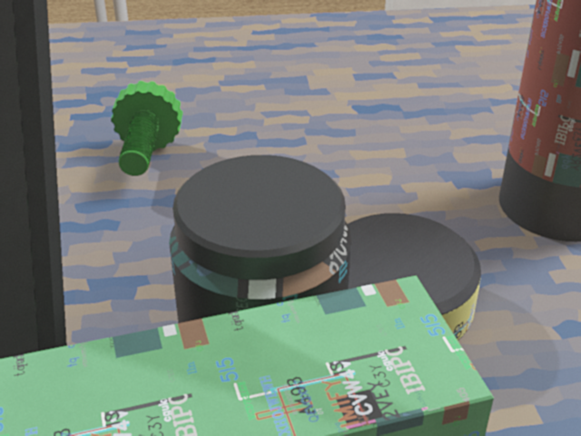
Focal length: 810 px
- Guess how far the bolt at (144, 123) is from the lens.
A: 331 mm B: 538 mm
- B: 538 mm
- What's the depth to the spot at (150, 324)?
A: 108 mm B: 433 mm C: 217 mm D: 54 mm
- B: 433 mm
- How distant is the spot at (150, 324) from the bolt at (144, 123)?
A: 476 mm B: 161 mm C: 231 mm D: 332 mm
- B: 161 mm
- quick q: the spot at (165, 411) under 630 mm from the cam?
A: Yes B: No
- A: Yes
